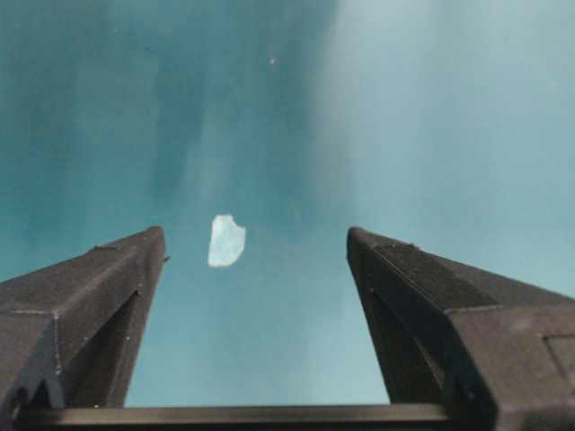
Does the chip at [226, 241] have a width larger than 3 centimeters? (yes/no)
no
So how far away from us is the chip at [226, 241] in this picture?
7 inches
